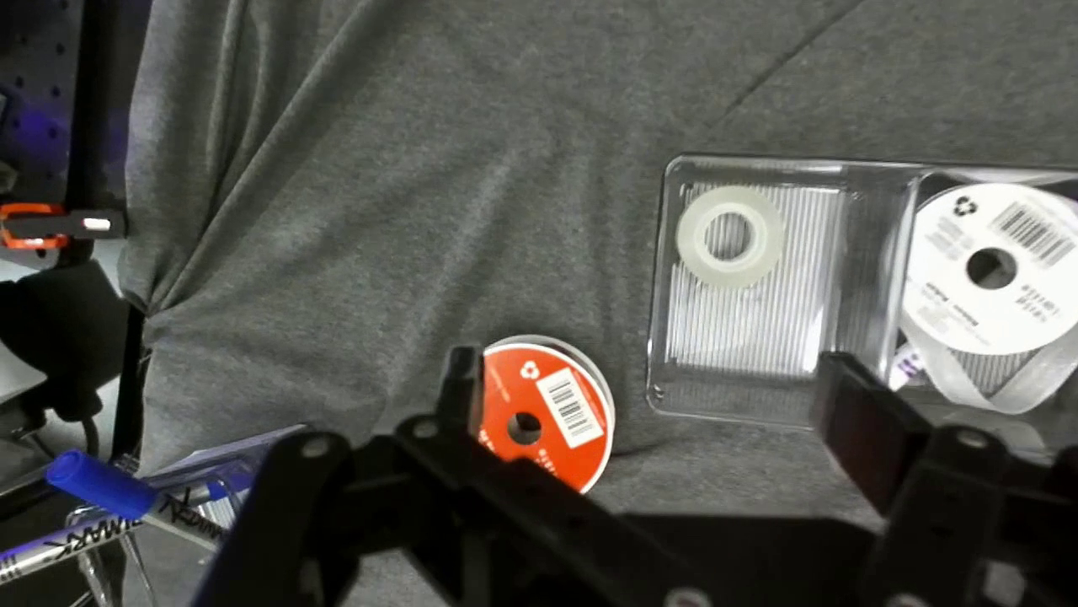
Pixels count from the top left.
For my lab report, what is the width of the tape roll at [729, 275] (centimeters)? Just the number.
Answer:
5.9
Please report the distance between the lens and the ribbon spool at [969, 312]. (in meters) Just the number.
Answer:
0.323
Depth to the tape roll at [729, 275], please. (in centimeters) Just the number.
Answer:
34.7
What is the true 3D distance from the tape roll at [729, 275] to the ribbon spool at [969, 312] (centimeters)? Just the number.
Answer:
12.2
